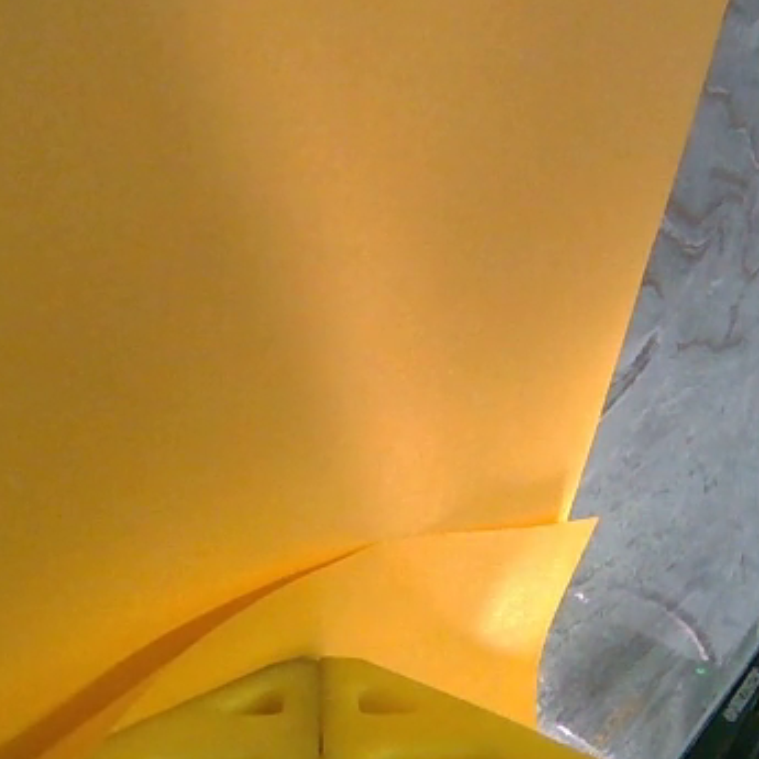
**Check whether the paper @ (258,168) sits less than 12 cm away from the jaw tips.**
yes

